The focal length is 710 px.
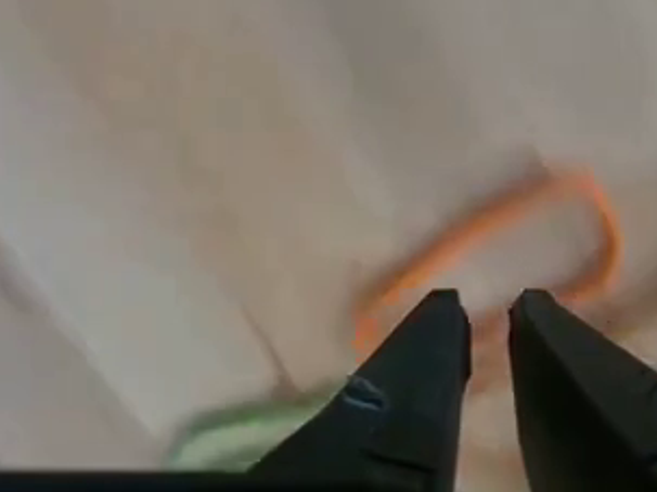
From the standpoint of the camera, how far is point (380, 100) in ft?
0.562

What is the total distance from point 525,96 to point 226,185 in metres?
0.079

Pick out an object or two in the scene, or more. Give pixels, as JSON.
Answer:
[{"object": "orange band", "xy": [575, 222]}]

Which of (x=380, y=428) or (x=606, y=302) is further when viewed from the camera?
(x=606, y=302)

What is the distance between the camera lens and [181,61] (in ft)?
0.573

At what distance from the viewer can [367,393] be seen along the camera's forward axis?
0.072 metres

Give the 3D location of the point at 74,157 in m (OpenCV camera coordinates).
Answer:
(-0.063, -0.023, 0.188)

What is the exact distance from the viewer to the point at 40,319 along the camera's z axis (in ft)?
0.678

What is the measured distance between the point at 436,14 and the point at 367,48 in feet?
0.061

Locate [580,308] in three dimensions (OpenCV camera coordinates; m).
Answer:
(0.067, 0.017, 0.183)

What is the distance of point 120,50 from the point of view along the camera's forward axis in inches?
6.92

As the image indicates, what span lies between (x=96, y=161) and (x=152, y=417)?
0.249ft

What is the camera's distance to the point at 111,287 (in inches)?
7.88

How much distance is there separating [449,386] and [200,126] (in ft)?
0.406

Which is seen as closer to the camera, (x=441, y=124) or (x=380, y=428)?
(x=380, y=428)

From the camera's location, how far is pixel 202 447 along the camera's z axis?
215 mm

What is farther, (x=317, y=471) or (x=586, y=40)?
(x=586, y=40)

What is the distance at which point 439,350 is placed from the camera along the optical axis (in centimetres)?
8.1
